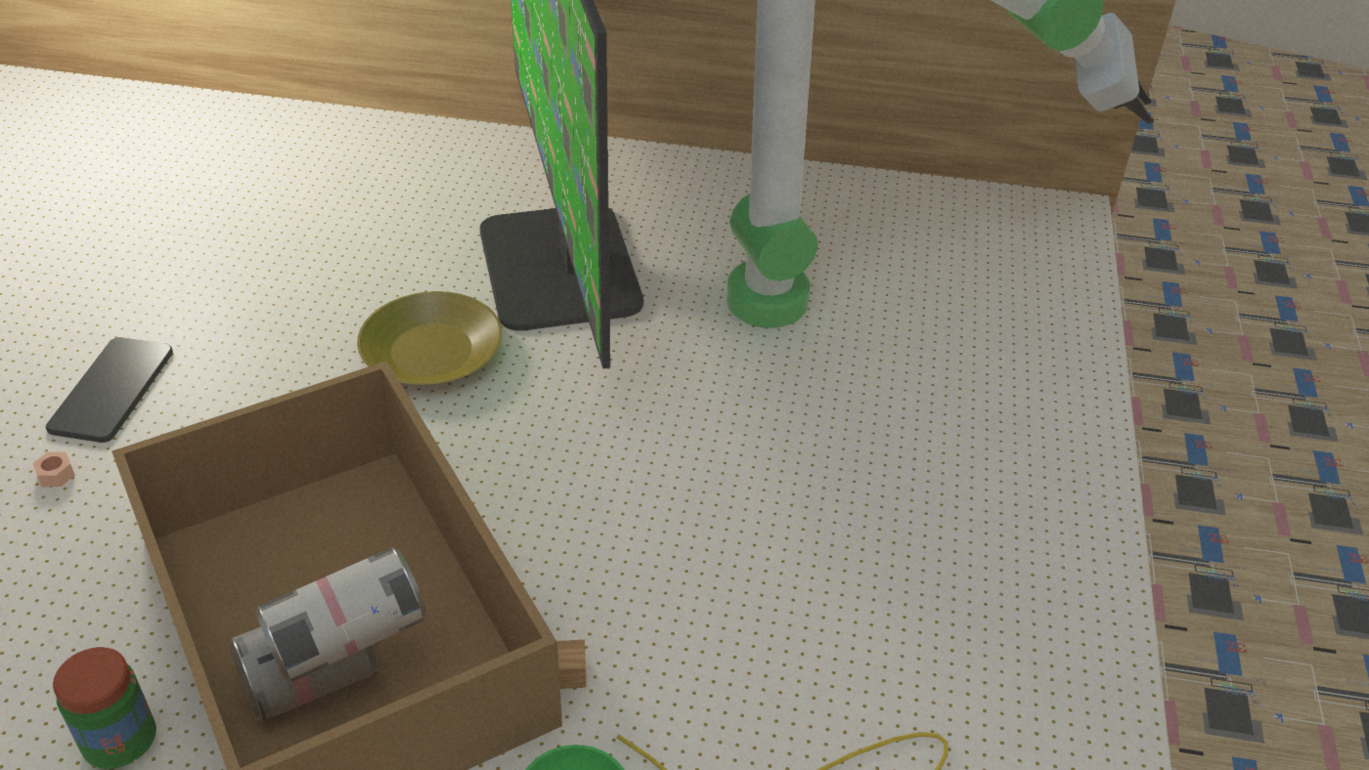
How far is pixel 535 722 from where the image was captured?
1123 millimetres

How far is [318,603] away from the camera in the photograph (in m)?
1.062

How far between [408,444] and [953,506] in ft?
1.787

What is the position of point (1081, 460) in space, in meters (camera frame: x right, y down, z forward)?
(0.415, 0.079, 1.400)

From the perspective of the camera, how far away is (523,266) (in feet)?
5.244

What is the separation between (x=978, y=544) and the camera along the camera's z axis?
1.311m

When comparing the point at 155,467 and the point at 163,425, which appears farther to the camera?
the point at 163,425

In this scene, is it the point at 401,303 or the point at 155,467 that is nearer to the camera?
the point at 155,467

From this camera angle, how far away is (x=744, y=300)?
1526mm

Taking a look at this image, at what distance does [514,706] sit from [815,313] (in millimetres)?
654

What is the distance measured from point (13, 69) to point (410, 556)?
1.127 m

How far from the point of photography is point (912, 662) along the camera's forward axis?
1207 millimetres

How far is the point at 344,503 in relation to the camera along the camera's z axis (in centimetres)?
132.3

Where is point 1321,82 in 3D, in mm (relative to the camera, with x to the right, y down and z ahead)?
(1796, -853, 3778)

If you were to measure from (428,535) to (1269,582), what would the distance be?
175.1 centimetres

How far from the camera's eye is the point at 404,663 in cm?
118.7

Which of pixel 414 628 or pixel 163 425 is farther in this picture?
pixel 163 425
